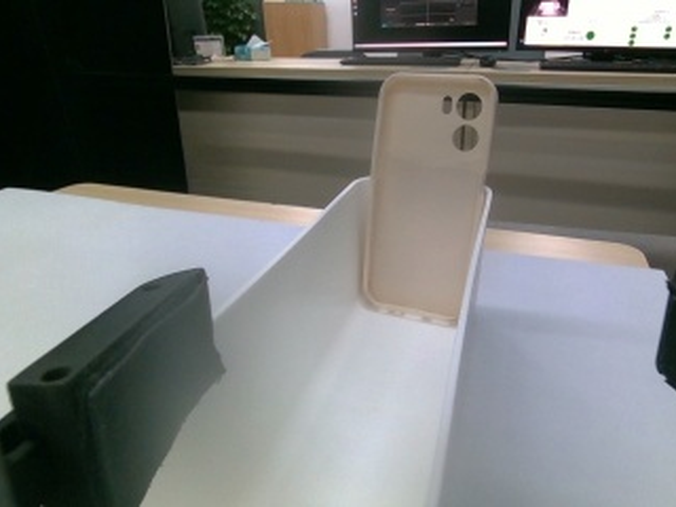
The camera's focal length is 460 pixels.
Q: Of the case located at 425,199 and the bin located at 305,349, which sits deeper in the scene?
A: the case
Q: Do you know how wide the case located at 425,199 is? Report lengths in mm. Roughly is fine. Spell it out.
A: eighty-two millimetres
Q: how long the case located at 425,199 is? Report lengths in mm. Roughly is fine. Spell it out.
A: one hundred sixty-nine millimetres
